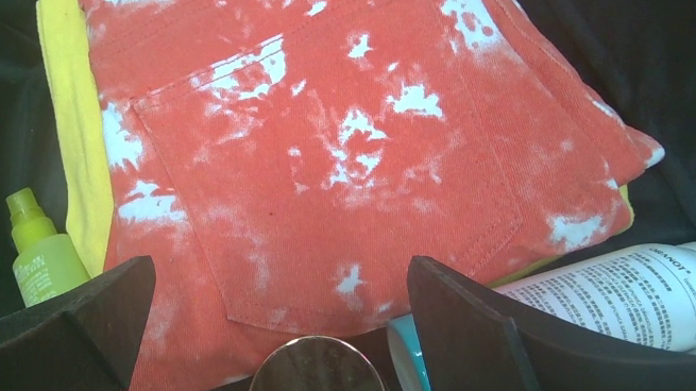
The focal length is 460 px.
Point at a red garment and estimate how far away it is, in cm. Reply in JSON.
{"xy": [355, 125], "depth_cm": 21.3}
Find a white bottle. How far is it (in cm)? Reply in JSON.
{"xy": [649, 293], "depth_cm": 17.0}
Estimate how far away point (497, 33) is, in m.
0.21
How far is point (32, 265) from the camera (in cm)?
24.8
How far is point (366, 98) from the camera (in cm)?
21.5
